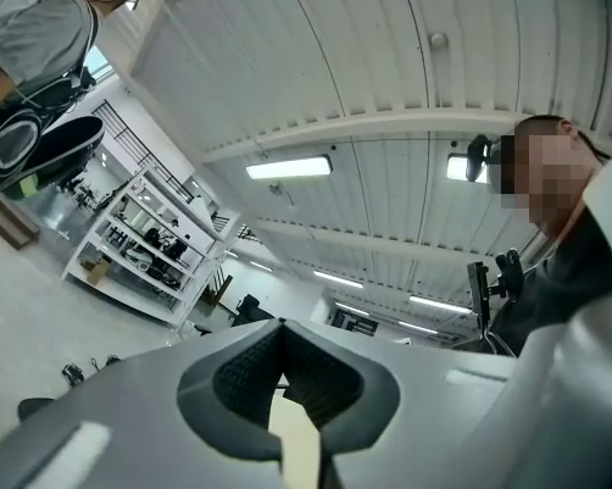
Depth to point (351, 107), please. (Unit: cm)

Around 139.1 centimeters.

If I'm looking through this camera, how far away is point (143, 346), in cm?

About 159.4 centimeters.

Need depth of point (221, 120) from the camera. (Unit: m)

The camera is 2.015 meters from point (221, 120).

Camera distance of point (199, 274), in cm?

Roughly 321.6 centimeters.

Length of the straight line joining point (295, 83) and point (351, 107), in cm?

Roughly 56.8 centimeters in a straight line.

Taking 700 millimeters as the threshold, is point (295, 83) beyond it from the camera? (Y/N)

Y.

